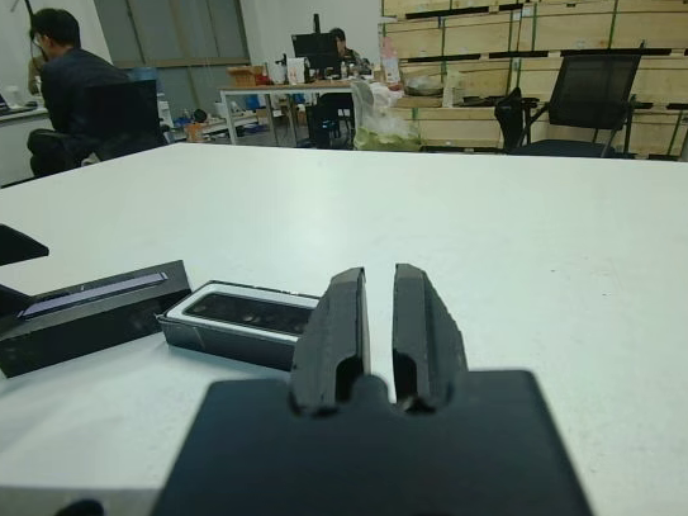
camera range to the person at (x=70, y=86) (cm) = 187
the spot at (x=383, y=42) observed depth (cm) = 298
closer to viewer the spot at (x=351, y=12) vs the black office chair at (x=583, y=105) = black office chair at (x=583, y=105)
direct distance the black office chair at (x=583, y=105)–the person at (x=70, y=86) (cm) = 259
Distance (the spot at (x=540, y=181), the spot at (x=383, y=42)) (cm) = 293
the spot at (x=212, y=9) observed depth (cm) = 458
